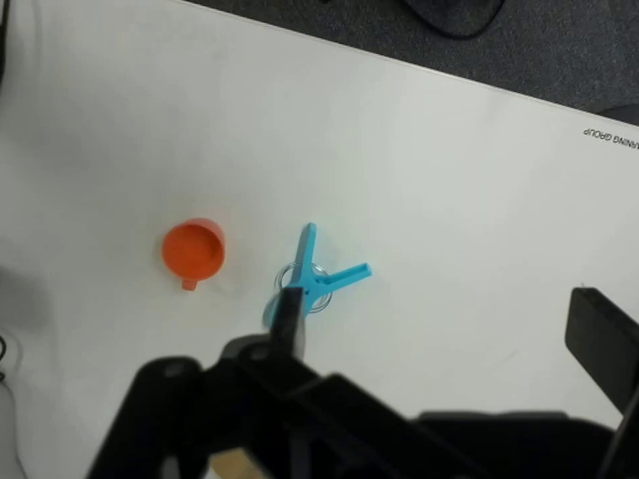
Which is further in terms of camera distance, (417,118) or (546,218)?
(546,218)

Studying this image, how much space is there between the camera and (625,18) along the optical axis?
1125 mm

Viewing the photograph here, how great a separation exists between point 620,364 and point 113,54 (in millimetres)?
452

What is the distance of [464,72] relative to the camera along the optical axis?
115.5cm

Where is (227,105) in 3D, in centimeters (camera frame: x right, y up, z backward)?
(-8.5, 12.4, -45.5)

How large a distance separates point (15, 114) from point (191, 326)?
0.259 metres

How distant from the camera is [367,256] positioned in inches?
20.00

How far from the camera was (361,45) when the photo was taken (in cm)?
112.9

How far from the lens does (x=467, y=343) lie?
0.545 meters

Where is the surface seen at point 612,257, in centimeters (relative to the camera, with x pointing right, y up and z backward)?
(31.5, -2.0, -51.4)

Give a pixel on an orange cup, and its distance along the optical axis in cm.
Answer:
(195, 252), 46.5 cm

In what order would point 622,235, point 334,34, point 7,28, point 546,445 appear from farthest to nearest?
point 334,34, point 622,235, point 7,28, point 546,445

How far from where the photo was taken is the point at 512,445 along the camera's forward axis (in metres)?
0.087

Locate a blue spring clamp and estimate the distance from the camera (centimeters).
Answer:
(313,285), 49.7 centimeters

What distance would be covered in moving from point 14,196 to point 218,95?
0.719 ft

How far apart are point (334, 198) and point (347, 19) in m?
0.775

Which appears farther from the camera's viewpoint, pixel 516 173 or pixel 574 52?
pixel 574 52

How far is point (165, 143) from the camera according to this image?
0.465 metres

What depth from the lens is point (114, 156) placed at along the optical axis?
0.469 m
